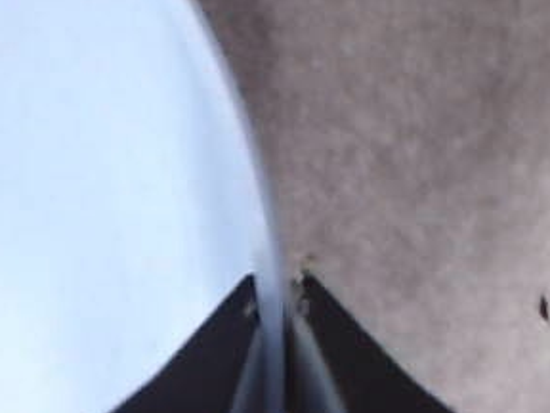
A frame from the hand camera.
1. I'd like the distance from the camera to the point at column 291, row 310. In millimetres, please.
~119 millimetres
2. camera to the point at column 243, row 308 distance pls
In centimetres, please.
~11.7 centimetres
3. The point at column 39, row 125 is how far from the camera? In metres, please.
~0.172 metres
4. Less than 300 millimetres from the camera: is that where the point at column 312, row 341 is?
Yes
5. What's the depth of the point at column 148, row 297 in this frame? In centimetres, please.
~16.7 centimetres
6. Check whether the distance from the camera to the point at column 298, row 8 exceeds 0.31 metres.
No
